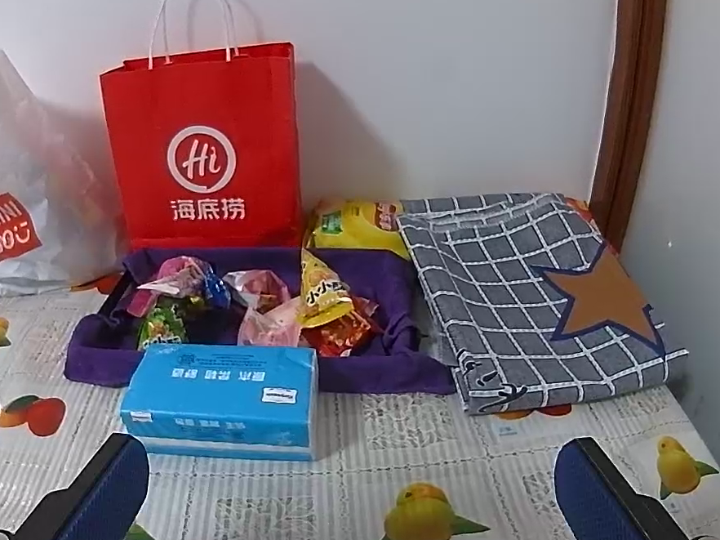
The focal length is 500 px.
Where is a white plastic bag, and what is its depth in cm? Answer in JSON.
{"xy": [22, 208], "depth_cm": 52.3}
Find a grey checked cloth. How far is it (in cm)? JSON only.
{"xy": [480, 252], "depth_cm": 62.2}
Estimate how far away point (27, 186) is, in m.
0.502
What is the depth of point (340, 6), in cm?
56.5
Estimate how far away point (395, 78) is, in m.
0.625
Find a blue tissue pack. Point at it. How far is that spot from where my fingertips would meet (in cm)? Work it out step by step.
Where the fingertips would meet: pixel (356, 436), depth ≈ 12.9 cm
Blue tissue pack: pixel (194, 399), depth ≈ 37.7 cm
Ahead = object depth - fingertip depth = 37.7 - 12.9 = 24.8 cm
Right of the fingertips ≈ -12.5 cm
Down from the fingertips ≈ 4.3 cm
Distance = √(ahead² + right² + down²) = √(24.8² + (-12.5)² + 4.3²) = 28.1 cm
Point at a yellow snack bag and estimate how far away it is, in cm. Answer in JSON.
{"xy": [326, 300], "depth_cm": 48.2}
